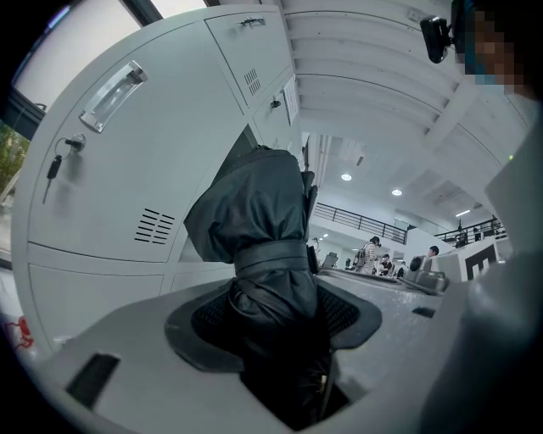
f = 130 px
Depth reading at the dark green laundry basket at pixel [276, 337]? No dark green laundry basket in view, so I can't say.
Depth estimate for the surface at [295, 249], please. 0.10 m
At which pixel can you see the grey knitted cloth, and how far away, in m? I can't tell, because I don't see any grey knitted cloth.
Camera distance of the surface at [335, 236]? 6.12 m
